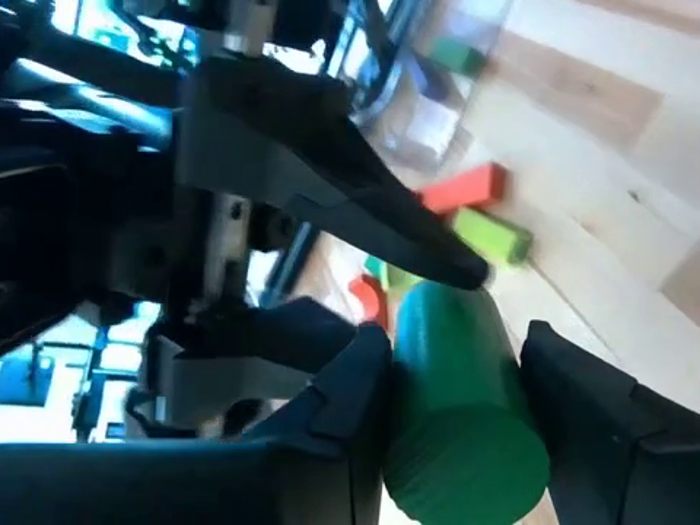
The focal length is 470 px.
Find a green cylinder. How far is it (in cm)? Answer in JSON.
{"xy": [464, 394], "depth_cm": 8.1}
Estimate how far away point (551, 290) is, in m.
0.32
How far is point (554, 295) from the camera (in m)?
0.31
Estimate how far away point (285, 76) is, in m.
0.12
